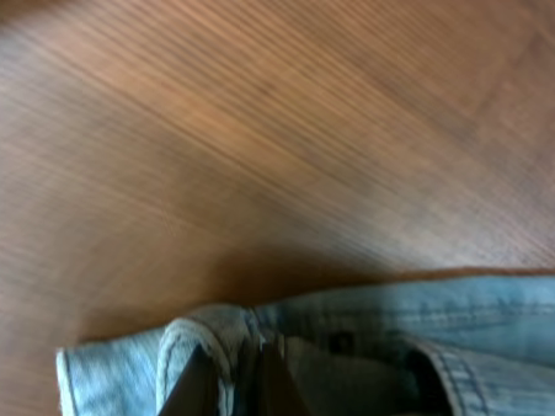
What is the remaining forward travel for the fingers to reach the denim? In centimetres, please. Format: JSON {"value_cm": 4.9}
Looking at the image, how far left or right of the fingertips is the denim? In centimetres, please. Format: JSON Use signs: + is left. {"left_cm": -10.9}
